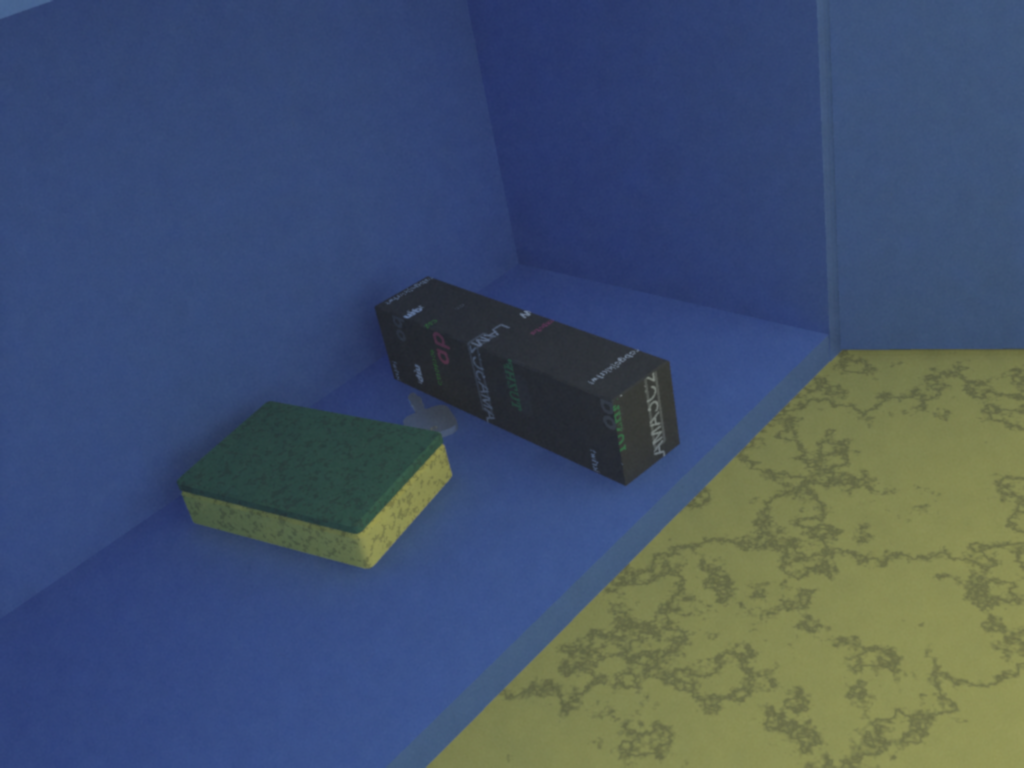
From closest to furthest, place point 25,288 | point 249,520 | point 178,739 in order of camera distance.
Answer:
point 178,739 → point 25,288 → point 249,520

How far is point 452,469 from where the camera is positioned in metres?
0.563

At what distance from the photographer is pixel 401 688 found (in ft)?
1.464

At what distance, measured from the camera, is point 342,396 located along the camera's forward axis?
64.1 centimetres

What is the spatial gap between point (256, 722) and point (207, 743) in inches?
0.77

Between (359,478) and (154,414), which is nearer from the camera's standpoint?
(359,478)

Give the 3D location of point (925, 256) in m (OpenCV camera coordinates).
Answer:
(0.207, -0.064, 0.573)

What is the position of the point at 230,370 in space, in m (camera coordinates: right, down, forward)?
(-0.145, -0.007, 0.592)

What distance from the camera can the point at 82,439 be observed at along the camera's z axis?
538 mm

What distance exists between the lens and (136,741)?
17.64 inches

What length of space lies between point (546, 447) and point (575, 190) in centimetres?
18.5

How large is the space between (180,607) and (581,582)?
180mm

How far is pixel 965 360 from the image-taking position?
59.2 centimetres

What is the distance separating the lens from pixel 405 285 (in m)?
0.671

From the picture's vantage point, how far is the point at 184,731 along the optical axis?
448mm

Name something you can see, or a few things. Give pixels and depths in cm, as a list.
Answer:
- box [533, 377]: 53.8 cm
- sponge [317, 481]: 52.7 cm

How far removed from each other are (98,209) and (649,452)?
0.897 feet

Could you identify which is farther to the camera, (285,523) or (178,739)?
(285,523)
